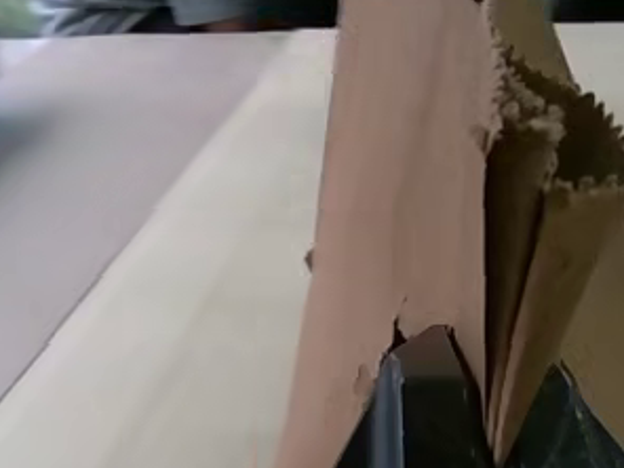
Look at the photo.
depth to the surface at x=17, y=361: 13.8 inches
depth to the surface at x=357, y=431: 2.8 inches
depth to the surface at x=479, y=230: 2.8 inches
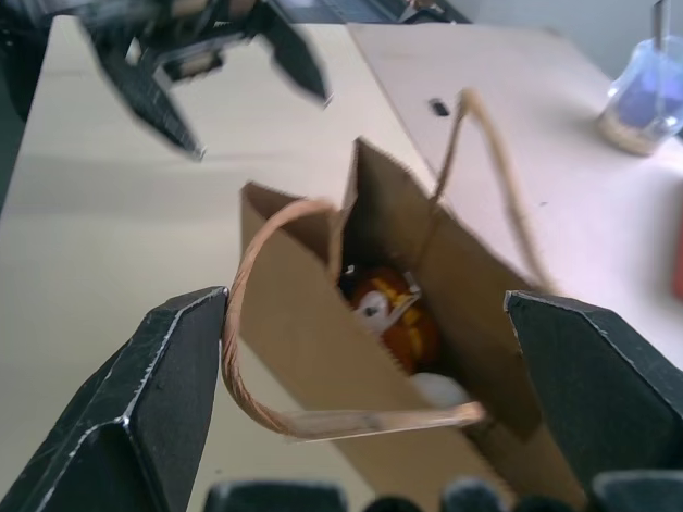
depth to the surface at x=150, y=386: 2.4 inches
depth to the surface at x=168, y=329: 2.8 inches
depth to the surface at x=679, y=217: 19.0 inches
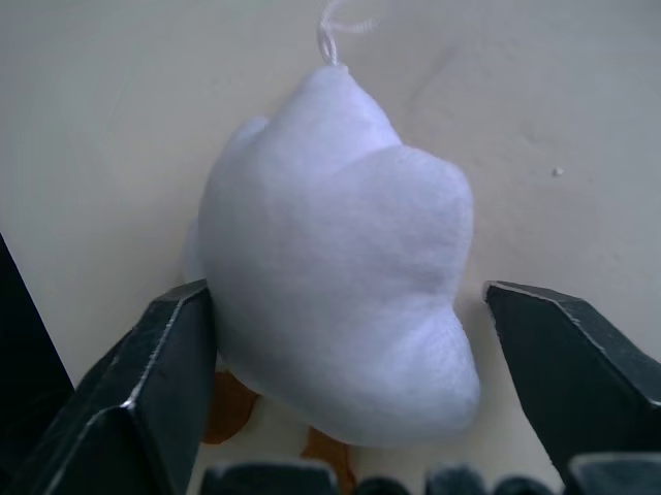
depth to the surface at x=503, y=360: 3.8 inches
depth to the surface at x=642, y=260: 3.8 inches
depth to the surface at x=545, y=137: 4.4 inches
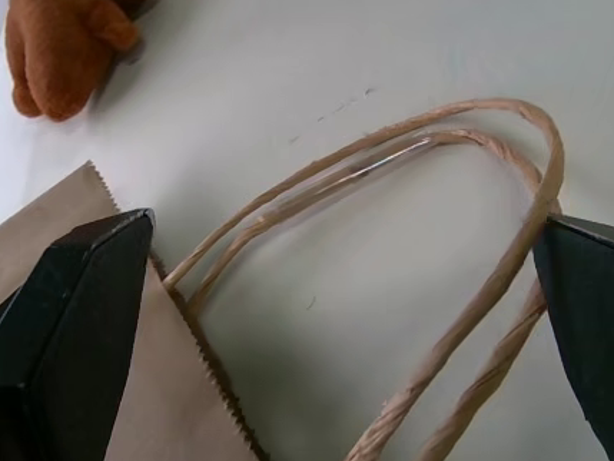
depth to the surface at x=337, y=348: 5.3 inches
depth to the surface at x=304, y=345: 5.5 inches
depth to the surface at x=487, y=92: 5.5 inches
